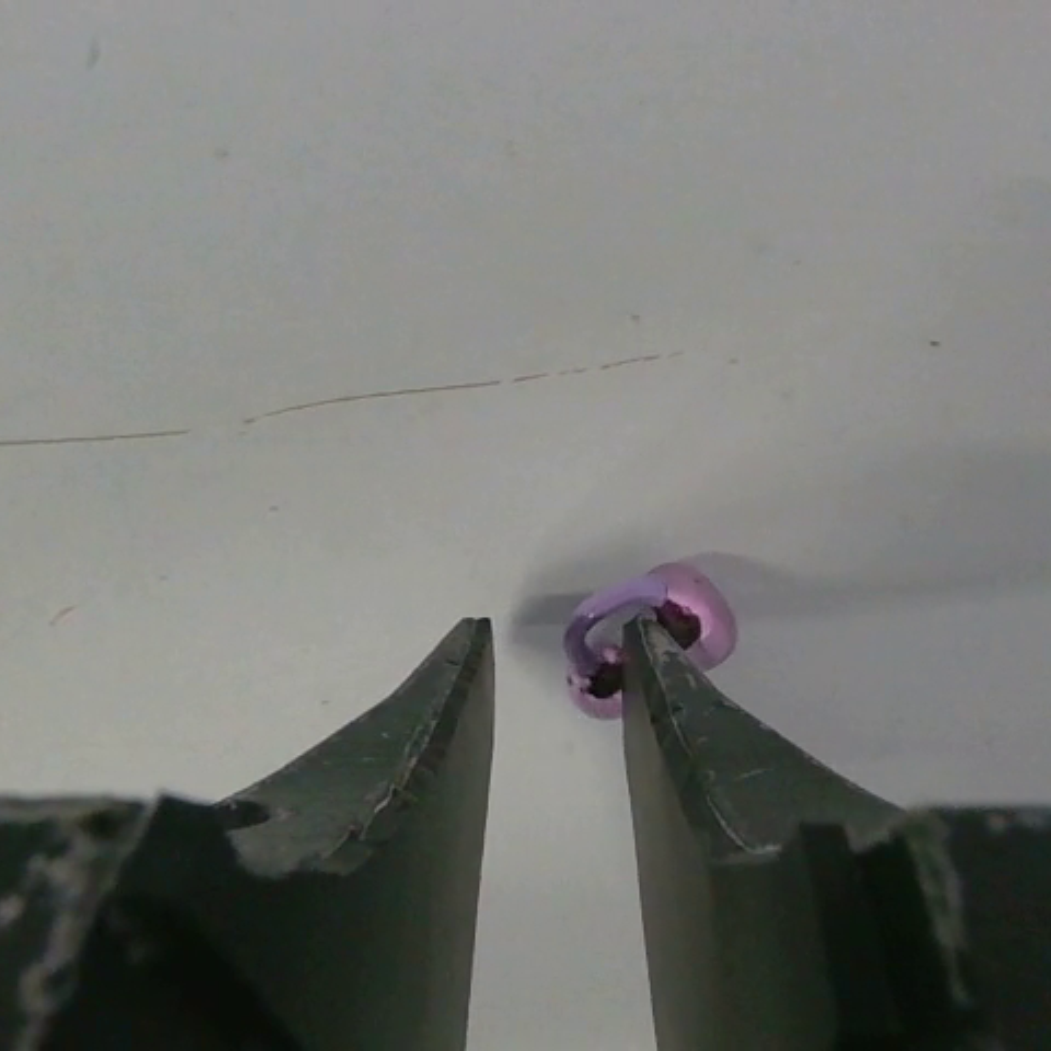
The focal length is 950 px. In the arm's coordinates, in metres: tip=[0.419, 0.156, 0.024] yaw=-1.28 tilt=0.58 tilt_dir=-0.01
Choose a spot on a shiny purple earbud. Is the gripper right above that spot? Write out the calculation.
Shiny purple earbud: at (671, 590)
Going straight down, the gripper lands at: (544, 611)
Offset right in the image ~ 0.021 m
Offset up in the image ~ 0.004 m
Image right, in the arm's axes = (cos(yaw), sin(yaw)) = (cos(-1.28), sin(-1.28)) = (0.287, -0.958)
Image up, in the arm's axes = (-sin(yaw), cos(yaw)) = (0.958, 0.287)
Move = offset right * image right + offset up * image up = 0.021 * (0.287, -0.958) + 0.004 * (0.958, 0.287) = (0.010, -0.019) m
Goal = tip + move = (0.419, 0.156) + (0.010, -0.019) = (0.429, 0.137) m
Length of the move = sqrt(0.010**2 + (-0.019)**2) = 0.021 m
Lined up (within 0.02 m)? 0.021 >= 0.02, so no
